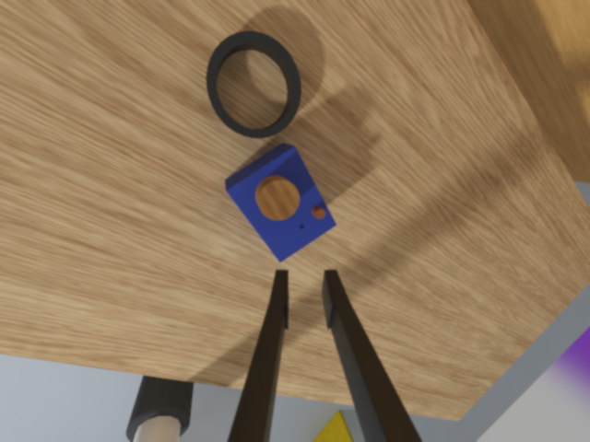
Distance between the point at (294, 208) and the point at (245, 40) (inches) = 6
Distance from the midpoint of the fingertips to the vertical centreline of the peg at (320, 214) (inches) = 3
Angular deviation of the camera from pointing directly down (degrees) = 27
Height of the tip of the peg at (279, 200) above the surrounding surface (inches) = 1
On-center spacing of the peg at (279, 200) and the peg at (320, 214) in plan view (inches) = 2
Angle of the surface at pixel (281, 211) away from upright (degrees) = 90
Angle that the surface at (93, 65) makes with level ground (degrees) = 0
